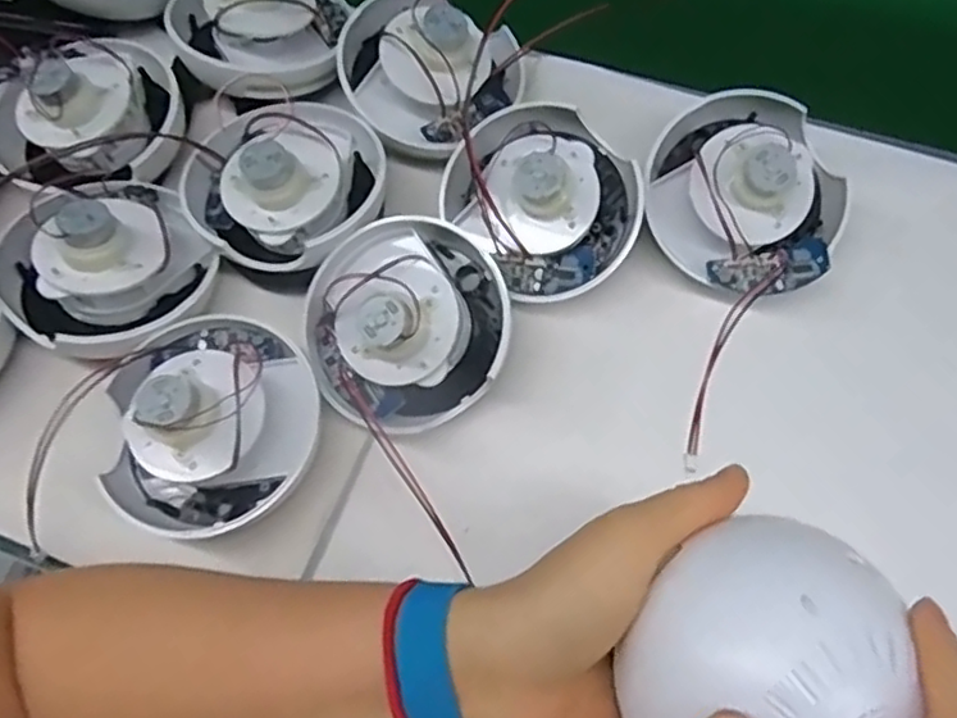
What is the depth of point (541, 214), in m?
0.378
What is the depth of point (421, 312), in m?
0.352
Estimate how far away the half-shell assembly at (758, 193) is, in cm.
40.8
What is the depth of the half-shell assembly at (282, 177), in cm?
41.6
